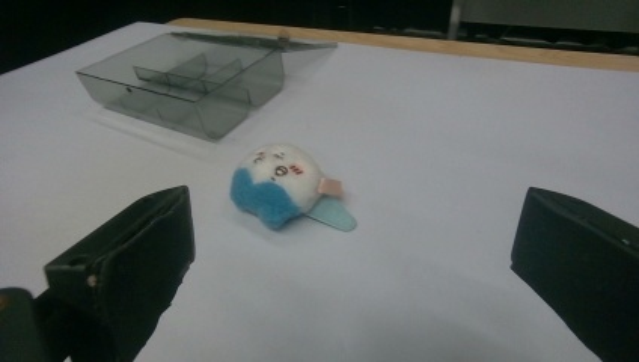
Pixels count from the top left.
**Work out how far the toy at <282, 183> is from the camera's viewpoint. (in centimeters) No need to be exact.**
About 20 centimeters.

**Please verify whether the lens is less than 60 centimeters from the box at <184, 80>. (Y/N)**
Y.

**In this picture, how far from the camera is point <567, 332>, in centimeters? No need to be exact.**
Estimated at 15 centimeters.

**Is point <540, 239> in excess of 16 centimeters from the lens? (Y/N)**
N.

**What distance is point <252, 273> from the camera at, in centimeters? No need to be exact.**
19 centimeters, roughly.

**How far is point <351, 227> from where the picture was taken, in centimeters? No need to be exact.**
The camera is 21 centimeters from point <351, 227>.

